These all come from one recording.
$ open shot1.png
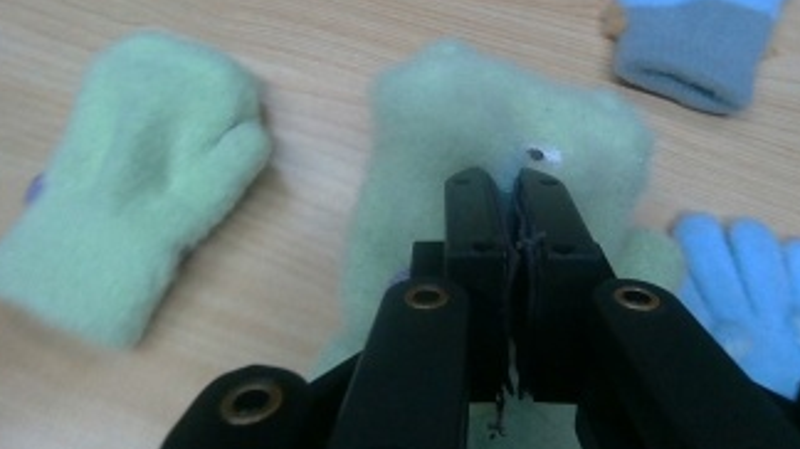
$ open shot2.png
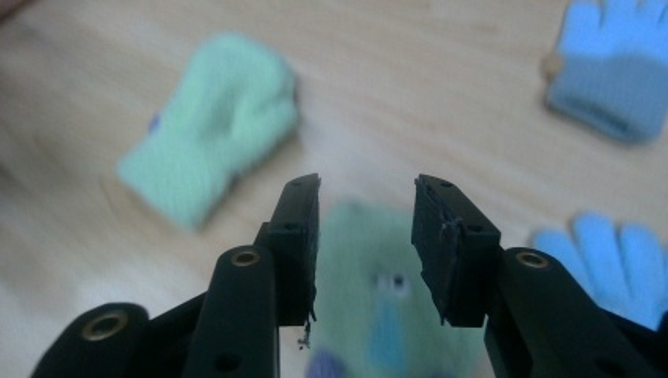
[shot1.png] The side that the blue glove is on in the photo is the right.
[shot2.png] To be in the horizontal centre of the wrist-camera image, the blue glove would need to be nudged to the left.
